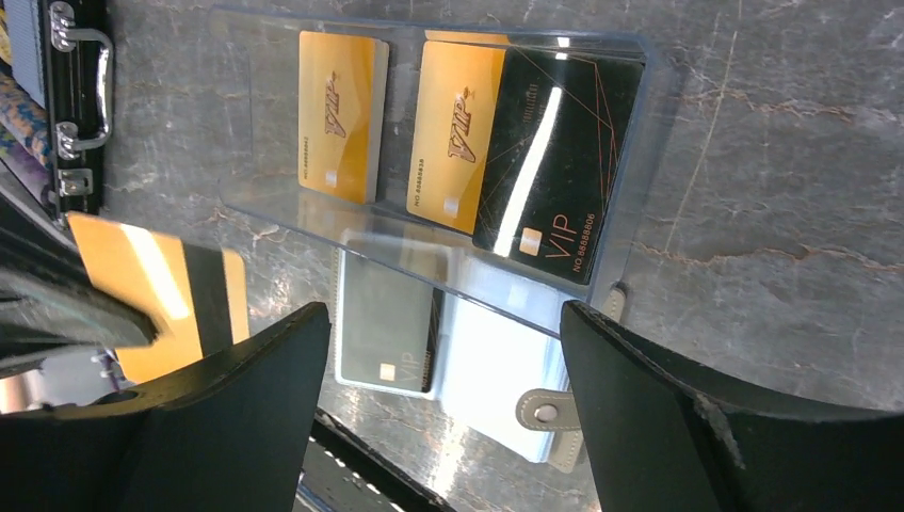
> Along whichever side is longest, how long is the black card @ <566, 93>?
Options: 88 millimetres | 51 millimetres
88 millimetres
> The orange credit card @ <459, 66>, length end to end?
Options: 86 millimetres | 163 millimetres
86 millimetres
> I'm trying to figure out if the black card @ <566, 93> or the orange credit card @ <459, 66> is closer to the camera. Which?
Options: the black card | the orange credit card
the black card
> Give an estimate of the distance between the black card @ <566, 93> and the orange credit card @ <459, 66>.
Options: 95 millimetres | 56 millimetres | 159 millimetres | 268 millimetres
56 millimetres
